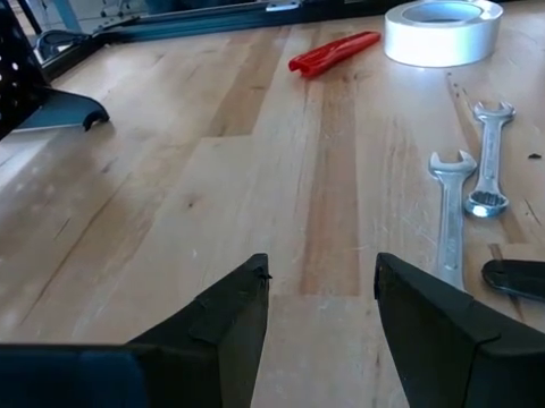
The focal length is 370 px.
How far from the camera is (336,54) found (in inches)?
15.66

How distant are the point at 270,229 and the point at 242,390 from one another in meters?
0.149

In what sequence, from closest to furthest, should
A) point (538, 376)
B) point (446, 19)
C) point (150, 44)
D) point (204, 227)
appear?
1. point (538, 376)
2. point (204, 227)
3. point (446, 19)
4. point (150, 44)

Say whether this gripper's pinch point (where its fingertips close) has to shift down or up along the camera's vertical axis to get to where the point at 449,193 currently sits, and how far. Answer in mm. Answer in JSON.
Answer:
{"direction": "up", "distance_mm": 27}

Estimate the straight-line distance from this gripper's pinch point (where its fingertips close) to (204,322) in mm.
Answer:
52

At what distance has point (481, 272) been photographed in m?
0.168

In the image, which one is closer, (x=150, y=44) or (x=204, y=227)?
(x=204, y=227)

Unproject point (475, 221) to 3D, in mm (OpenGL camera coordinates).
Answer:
(113, -10, -198)

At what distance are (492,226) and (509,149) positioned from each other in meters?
0.082

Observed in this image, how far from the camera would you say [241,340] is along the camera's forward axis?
0.227 ft

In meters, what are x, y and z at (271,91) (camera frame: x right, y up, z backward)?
(0.000, 0.115, -0.376)

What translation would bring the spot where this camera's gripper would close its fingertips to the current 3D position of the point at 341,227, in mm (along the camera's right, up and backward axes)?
(23, 6, -104)

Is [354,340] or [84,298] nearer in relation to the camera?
[354,340]

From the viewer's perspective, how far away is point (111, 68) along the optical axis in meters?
0.521

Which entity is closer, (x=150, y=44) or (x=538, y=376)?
(x=538, y=376)

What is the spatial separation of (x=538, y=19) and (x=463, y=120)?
272mm

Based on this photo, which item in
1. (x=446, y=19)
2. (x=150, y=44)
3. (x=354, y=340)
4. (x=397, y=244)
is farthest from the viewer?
(x=150, y=44)

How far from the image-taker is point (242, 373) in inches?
2.83

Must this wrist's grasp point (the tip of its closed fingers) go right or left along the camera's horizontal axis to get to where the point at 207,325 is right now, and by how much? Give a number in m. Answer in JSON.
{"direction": "left", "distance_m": 0.028}

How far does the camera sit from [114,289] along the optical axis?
0.205m

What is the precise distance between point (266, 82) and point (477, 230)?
10.92 inches

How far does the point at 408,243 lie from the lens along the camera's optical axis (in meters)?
0.194

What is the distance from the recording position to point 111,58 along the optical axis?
561 millimetres

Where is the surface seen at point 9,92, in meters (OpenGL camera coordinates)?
(-0.240, 0.102, -0.349)

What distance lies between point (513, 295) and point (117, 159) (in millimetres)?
299

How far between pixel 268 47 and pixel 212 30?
147 millimetres

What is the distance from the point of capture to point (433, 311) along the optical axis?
0.070 m
